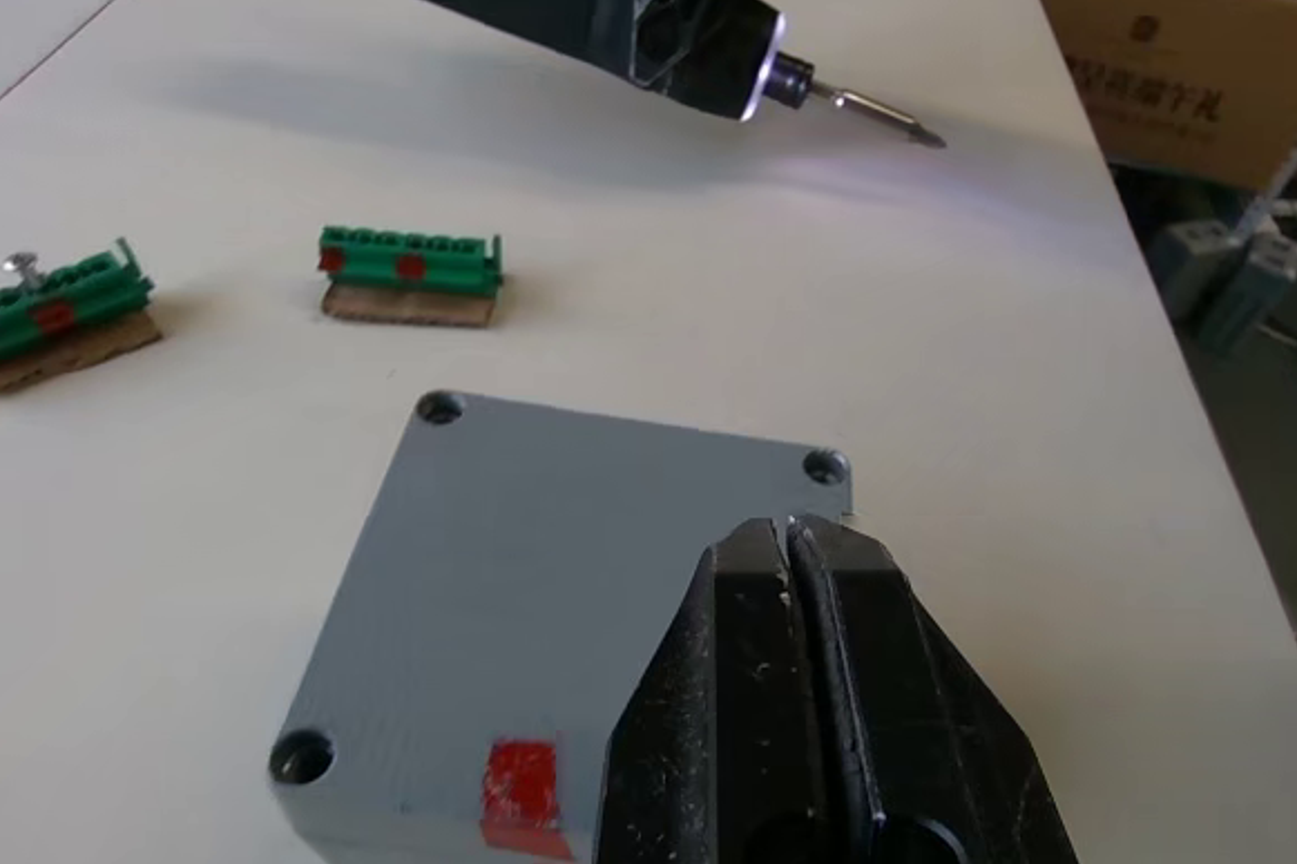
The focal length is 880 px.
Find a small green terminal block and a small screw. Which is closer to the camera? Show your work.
Small green terminal block: pixel (358, 257), depth: about 23.5 cm
Small screw: pixel (21, 262), depth: about 20.4 cm
Compare the depths: 20.4 < 23.5
Closer: small screw
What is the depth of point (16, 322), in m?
0.207
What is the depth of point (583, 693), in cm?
12.2
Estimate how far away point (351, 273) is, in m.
0.236
